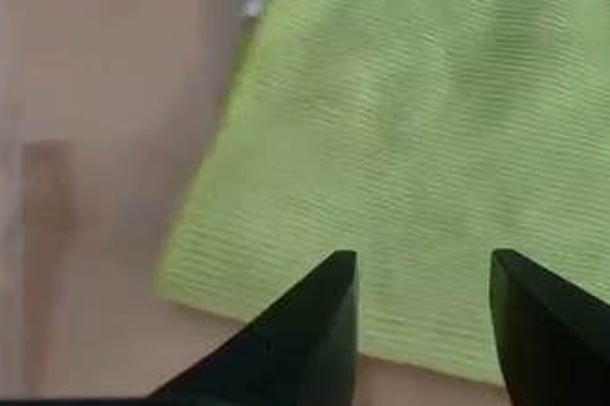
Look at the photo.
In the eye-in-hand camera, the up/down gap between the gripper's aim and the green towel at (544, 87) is 17 millimetres up.
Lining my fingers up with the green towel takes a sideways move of 42 millimetres right.
